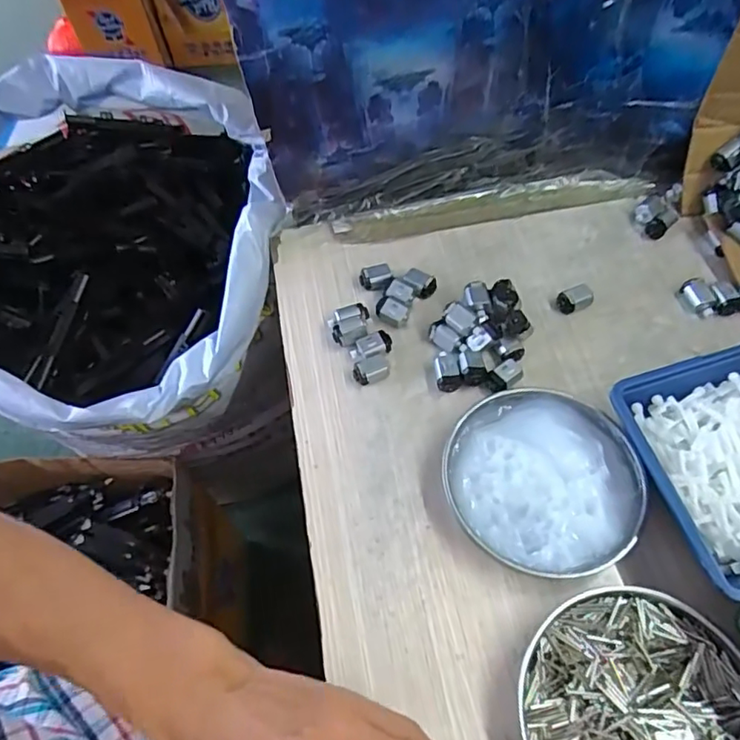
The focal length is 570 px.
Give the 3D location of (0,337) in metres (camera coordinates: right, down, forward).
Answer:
(-0.348, -0.031, 0.533)

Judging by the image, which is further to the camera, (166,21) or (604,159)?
(166,21)

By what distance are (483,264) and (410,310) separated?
0.09 metres

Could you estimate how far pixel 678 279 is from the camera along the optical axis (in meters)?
0.50

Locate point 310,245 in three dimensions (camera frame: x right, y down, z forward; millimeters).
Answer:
(-57, -119, 542)

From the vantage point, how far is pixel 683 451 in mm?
360

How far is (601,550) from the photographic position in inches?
14.05

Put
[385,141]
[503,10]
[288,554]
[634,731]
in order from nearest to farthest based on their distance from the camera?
[634,731]
[503,10]
[385,141]
[288,554]

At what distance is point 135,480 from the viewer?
785mm

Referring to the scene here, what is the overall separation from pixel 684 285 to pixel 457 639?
348 mm

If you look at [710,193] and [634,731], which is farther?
[710,193]

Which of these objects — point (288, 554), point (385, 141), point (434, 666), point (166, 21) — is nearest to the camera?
point (434, 666)

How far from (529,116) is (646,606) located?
15.66 inches

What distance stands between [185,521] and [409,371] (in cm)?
42.2

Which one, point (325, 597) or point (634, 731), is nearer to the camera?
point (634, 731)

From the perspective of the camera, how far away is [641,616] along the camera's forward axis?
1.106ft

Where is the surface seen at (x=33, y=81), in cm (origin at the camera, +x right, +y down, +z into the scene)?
(-34.0, -29.2, 57.2)

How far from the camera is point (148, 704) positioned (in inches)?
11.07

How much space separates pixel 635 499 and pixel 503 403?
0.355ft

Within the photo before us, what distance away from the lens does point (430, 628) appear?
35.7 cm

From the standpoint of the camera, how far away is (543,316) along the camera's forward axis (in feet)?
1.59

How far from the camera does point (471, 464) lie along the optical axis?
39.5 cm

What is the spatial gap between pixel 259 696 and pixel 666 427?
0.30 metres
